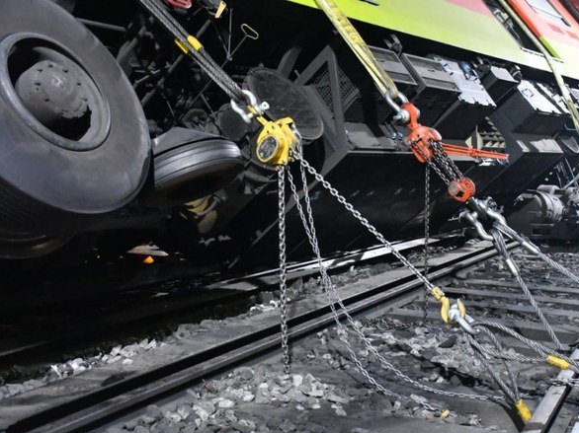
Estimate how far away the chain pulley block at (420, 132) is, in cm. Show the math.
Edges: (405, 103), (439, 141)
Real span ≈ 27.3 cm
Apparent span = √((439 − 405)² + (141 − 103)²) = 51 px
Focal length ≈ 640 px
Distance from the camera = focal length × real span / apparent span = 640 × 27.3 / 51 = 342.6 cm
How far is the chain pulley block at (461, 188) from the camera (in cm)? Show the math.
Edges: (447, 189), (476, 189)
Real span ≈ 14.5 cm
Apparent span = 476 − 447 = 29 px
Distance from the camera = focal length × real span / apparent span = 640 × 14.5 / 29 = 320.0 cm
